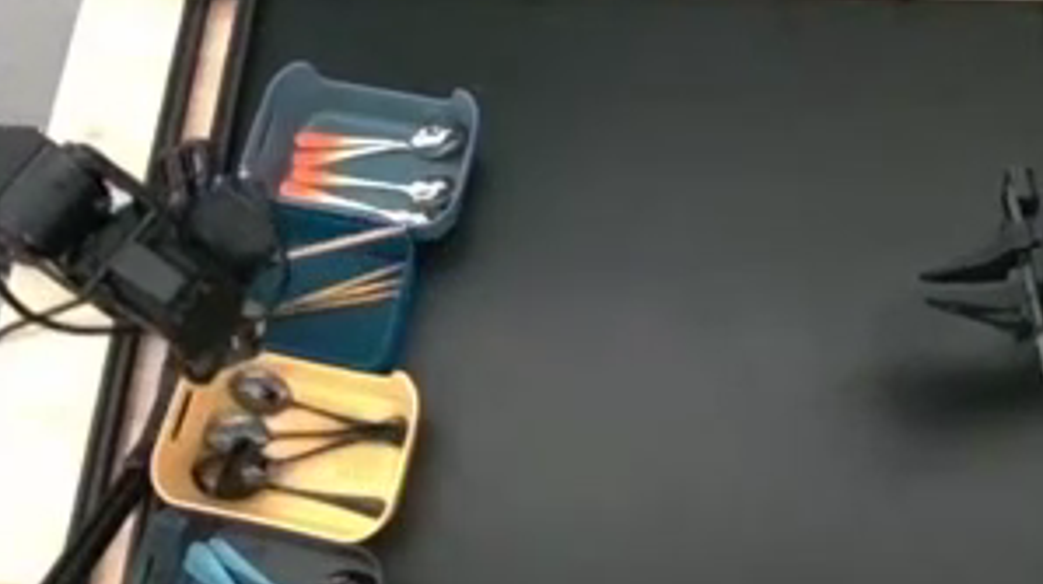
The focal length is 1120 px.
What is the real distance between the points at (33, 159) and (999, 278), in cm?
70.7
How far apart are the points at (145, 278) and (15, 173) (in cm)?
10.2
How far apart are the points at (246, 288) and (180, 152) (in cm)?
11.9
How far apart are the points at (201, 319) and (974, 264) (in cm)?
57.1
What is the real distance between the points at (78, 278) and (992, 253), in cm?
65.7
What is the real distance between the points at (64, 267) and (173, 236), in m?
0.08
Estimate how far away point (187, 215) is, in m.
0.82
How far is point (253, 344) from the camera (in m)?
0.84
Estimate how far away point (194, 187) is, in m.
0.88
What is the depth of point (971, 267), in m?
0.87
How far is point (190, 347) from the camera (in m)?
0.74
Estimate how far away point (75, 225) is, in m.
0.71
